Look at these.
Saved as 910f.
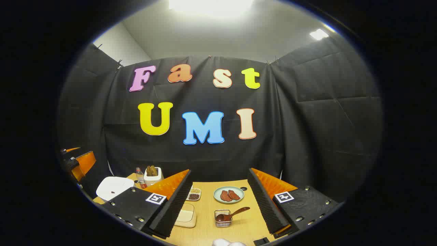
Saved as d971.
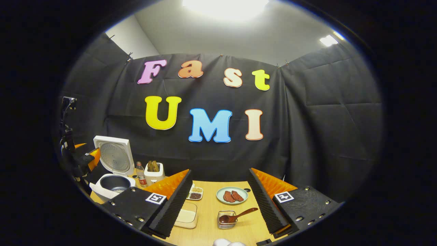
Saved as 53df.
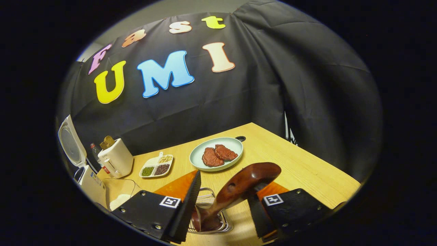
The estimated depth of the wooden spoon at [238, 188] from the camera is 6.7 centimetres.
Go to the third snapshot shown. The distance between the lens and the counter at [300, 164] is 22.3 centimetres.
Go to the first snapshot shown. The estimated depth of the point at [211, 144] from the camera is 89.0 centimetres.
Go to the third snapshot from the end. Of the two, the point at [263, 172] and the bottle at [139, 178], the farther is the point at [263, 172].
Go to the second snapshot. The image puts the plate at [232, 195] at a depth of 53.2 centimetres.
